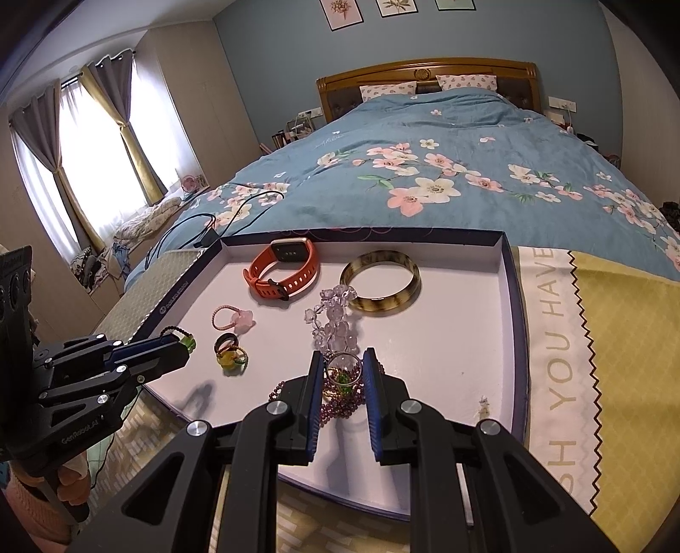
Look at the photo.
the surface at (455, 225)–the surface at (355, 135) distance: 70.3 cm
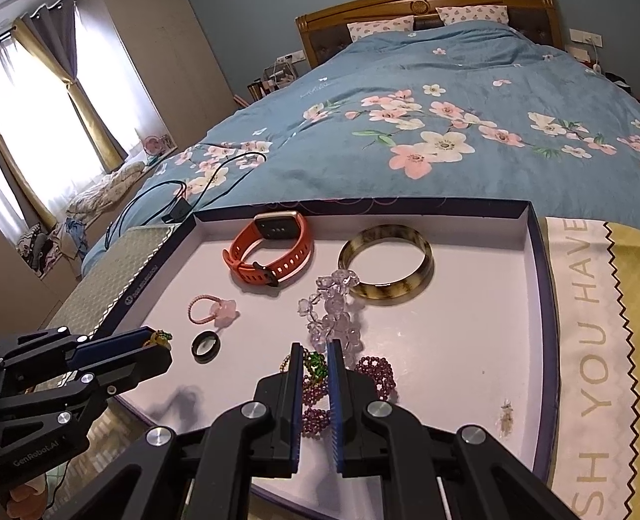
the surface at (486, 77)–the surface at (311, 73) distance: 96.4 cm
